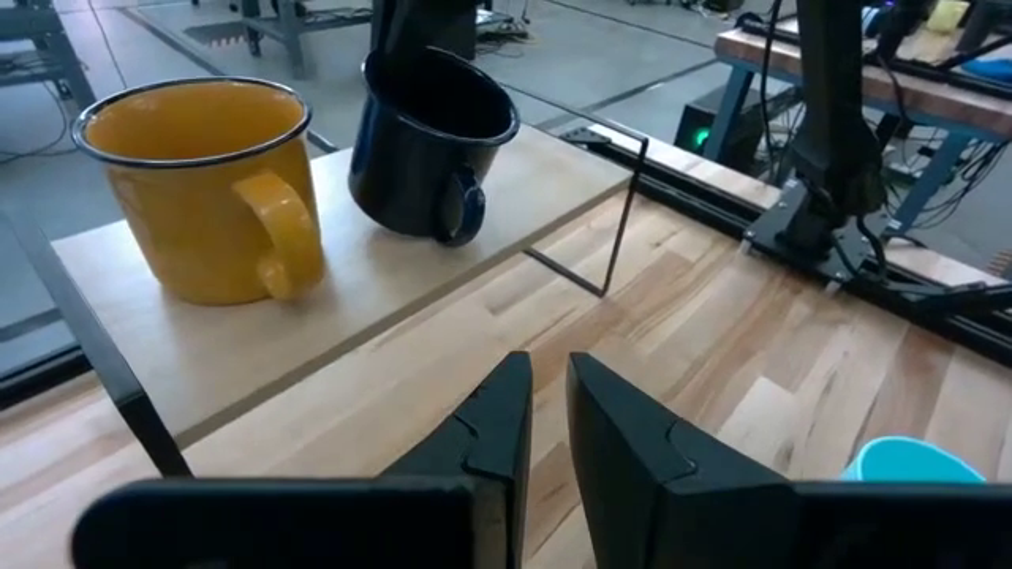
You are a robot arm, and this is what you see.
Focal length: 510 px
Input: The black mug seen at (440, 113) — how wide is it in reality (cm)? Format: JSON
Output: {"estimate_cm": 8.7}
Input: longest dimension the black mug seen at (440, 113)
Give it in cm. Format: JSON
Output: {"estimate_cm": 12.8}
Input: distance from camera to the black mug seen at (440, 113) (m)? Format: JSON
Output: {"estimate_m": 0.373}
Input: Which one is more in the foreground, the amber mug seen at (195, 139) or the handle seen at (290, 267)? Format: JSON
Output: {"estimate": "handle"}
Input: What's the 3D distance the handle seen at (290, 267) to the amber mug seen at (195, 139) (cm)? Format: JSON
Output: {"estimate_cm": 11.8}
